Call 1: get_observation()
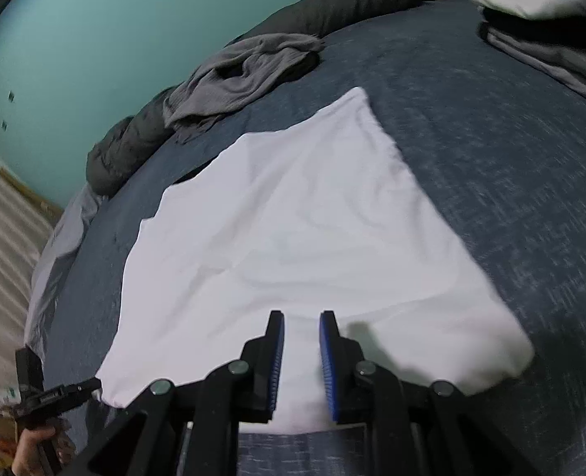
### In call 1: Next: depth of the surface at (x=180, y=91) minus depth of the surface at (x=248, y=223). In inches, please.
Something like 18.2 in.

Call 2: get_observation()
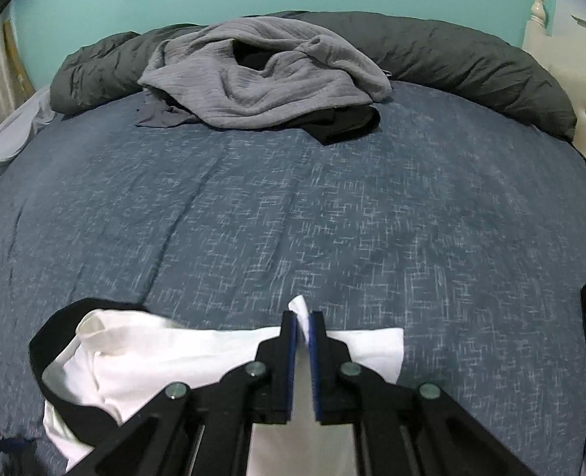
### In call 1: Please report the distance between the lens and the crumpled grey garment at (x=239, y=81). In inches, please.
It's roughly 24.5 in from the lens.

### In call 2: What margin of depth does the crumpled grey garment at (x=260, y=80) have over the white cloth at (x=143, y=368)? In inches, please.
Something like 10.2 in.

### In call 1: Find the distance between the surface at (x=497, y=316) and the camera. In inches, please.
Roughly 4.0 in from the viewpoint.

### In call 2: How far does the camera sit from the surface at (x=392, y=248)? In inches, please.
That's 8.8 in.

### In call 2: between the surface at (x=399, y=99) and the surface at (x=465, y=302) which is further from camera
The surface at (x=399, y=99) is the farther one.

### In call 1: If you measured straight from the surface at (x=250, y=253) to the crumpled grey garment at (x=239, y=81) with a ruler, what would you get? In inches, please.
Estimated: 23.9 in.

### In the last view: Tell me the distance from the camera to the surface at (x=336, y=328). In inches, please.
7.1 in.

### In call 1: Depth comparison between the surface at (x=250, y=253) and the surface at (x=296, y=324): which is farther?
The surface at (x=250, y=253), I'd say.

